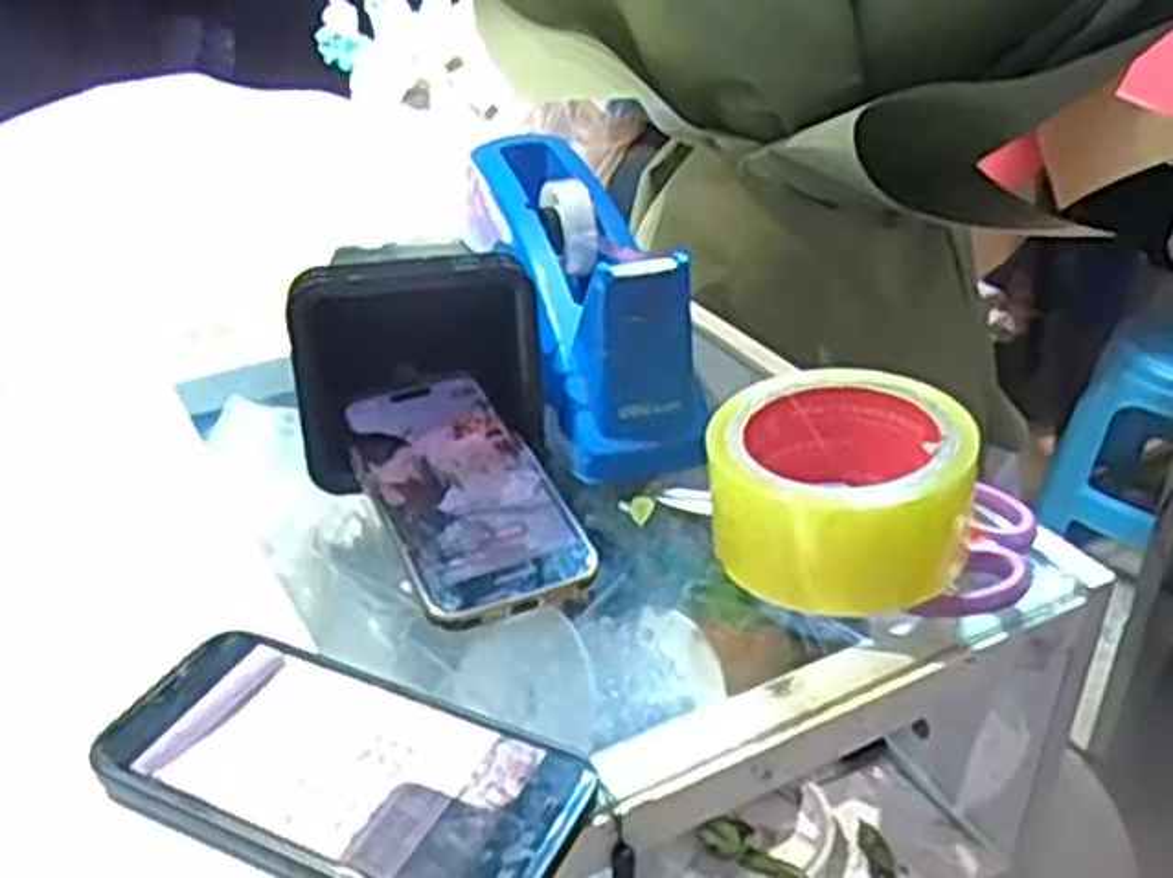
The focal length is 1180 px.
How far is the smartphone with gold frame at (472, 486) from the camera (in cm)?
50.9
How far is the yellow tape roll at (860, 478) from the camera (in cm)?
47.0
